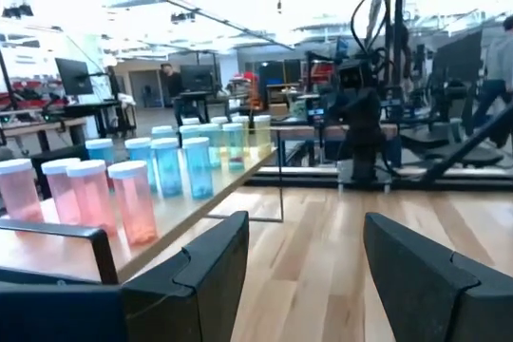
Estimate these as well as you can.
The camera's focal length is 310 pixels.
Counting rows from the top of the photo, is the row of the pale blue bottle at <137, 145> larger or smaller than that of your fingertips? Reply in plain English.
The row number is smaller for the pale blue bottle at <137, 145>.
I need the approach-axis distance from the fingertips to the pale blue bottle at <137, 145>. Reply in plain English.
To be level with the pale blue bottle at <137, 145>, the gripper must still advance 21.9 cm.
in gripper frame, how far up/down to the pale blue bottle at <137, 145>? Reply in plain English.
In the end effector's frame, the vertical correction needed to align with the pale blue bottle at <137, 145> is 2.8 cm down.
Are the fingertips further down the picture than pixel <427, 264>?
No.
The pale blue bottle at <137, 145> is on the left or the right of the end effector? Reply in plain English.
In this image, the pale blue bottle at <137, 145> sits on the gripper's left.
